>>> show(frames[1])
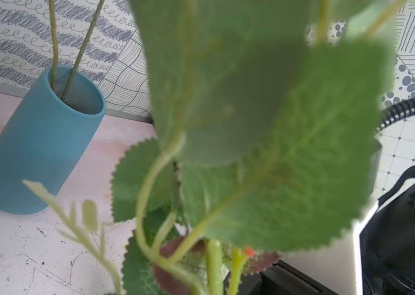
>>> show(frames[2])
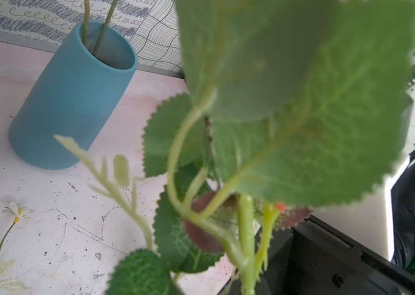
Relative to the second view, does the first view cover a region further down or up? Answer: Up.
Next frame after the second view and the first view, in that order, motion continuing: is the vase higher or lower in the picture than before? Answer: Lower.
